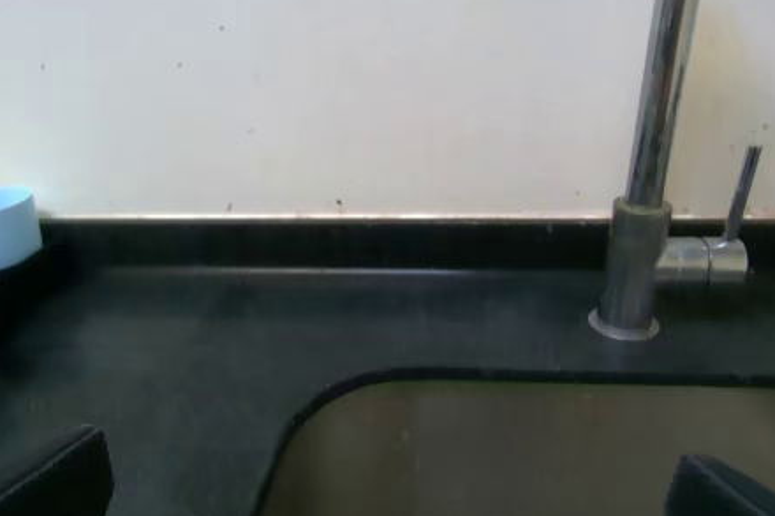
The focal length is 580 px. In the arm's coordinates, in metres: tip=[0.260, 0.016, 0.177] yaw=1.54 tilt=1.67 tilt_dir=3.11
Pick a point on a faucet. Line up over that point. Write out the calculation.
Faucet: at (656, 141)
Spot straight below the gripper: below the image
Offset right in the image ≈ 0.134 m
Offset up in the image ≈ 0.272 m
Image right, in the arm's axes = (cos(yaw), sin(yaw)) = (cos(1.54), sin(1.54)) = (0.031, 1.000)
Image up, in the arm's axes = (-sin(yaw), cos(yaw)) = (-1.000, 0.031)
Move = offset right · image right + offset up · image up = 0.134 · (0.031, 1.000) + 0.272 · (-1.000, 0.031) = (-0.268, 0.142) m
New position = tip + move = (0.260, 0.016) + (-0.268, 0.142) = (-0.008, 0.158) m
Length of the move = √((-0.268)² + 0.142²) = 0.303 m
Lined up before moving (within 0.02 m)? 0.303 ≥ 0.02, so no
